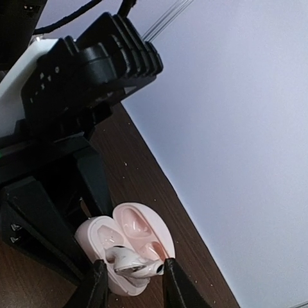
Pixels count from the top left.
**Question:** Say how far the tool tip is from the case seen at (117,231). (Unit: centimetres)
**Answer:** approx. 2.2cm

